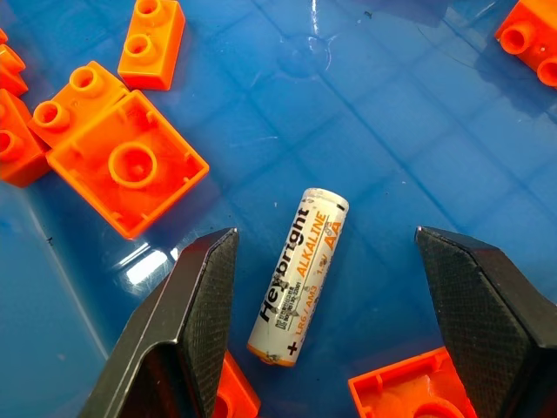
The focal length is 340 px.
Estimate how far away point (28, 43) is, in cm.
14.0
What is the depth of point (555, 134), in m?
0.125
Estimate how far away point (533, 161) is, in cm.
12.1
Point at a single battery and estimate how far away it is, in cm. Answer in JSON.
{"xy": [298, 277], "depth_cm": 10.0}
